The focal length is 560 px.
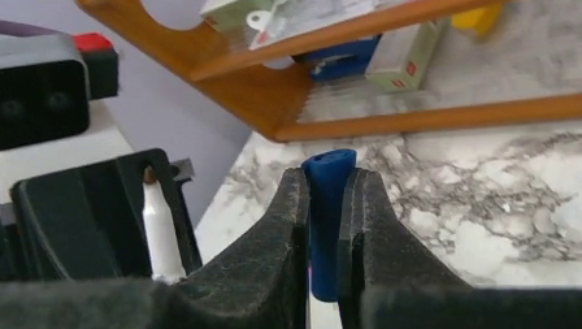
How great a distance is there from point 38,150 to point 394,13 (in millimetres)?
262

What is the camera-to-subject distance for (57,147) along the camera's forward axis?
0.259 metres

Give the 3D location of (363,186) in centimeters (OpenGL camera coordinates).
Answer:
(1.6, -0.5, -12.6)

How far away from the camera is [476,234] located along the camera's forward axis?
0.454 meters

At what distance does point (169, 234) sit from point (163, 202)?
1.8cm

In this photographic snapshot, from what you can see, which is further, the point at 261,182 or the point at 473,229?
the point at 261,182

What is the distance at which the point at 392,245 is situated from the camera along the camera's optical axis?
92 millimetres

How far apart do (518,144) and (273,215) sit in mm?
406

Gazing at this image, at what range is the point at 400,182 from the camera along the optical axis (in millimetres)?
551

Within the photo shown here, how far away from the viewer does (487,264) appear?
0.432 metres

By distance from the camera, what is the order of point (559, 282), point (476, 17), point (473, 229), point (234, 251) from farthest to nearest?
point (476, 17)
point (473, 229)
point (559, 282)
point (234, 251)

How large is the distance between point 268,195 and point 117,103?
0.238 m

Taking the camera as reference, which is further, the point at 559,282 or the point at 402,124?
the point at 402,124

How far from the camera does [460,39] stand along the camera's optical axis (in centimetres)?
58.4

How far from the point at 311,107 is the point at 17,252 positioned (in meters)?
0.534

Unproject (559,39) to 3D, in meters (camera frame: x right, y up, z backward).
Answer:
(0.246, 0.114, -0.484)

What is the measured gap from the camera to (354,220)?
0.105 meters

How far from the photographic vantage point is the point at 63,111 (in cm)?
25.4

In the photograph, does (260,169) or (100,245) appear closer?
(100,245)

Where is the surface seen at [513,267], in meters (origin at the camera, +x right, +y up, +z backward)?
(0.168, -0.078, -0.414)

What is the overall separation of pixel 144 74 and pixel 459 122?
45.7 cm

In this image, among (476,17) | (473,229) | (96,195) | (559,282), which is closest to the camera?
(96,195)

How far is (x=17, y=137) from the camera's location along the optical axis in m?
0.251
